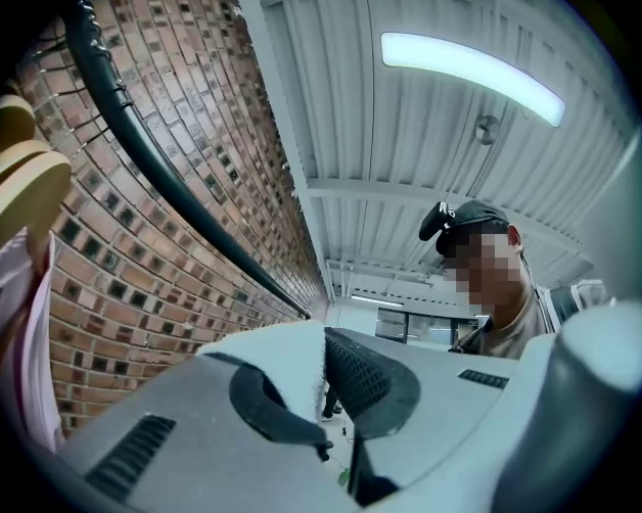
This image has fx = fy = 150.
Between the spot at 345,300 and the spot at 281,187, which is nearer the lens? Answer in a sentence. Answer: Between the spot at 281,187 and the spot at 345,300, the one closer to the camera is the spot at 281,187.
For the spot at 323,215 and the spot at 263,266, which is farther from the camera? Answer in a sentence. Answer: Out of the spot at 323,215 and the spot at 263,266, the one further from the camera is the spot at 323,215.
Is the spot at 428,301 farther from the camera than the spot at 270,254? Answer: yes
